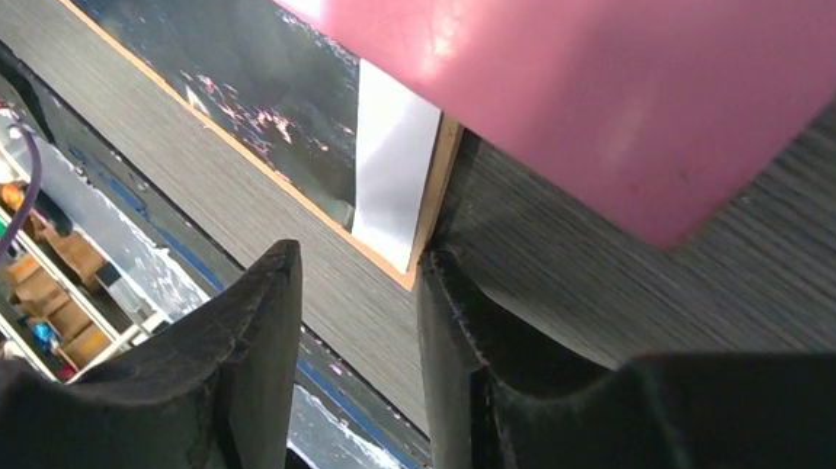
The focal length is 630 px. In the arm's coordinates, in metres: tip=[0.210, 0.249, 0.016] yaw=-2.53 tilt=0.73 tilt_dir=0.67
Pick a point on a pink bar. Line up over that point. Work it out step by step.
Pink bar: pixel (633, 15)
Spot straight below the gripper: (376, 240)
Gap right in the image ≈ 0.044 m
Gap up in the image ≈ 0.102 m
Image right, in the arm's axes = (cos(yaw), sin(yaw)) = (cos(-2.53), sin(-2.53)) = (-0.819, -0.574)
Image up, in the arm's axes = (-sin(yaw), cos(yaw)) = (0.574, -0.819)
Move = gap right * image right + gap up * image up = 0.044 * (-0.819, -0.574) + 0.102 * (0.574, -0.819) = (0.023, -0.109) m
New position = tip + move = (0.210, 0.249) + (0.023, -0.109) = (0.233, 0.140) m
Distance to move = sqrt(0.023^2 + (-0.109)^2) = 0.111 m
Lined up already (within 0.02 m)? 0.111 >= 0.02, so no
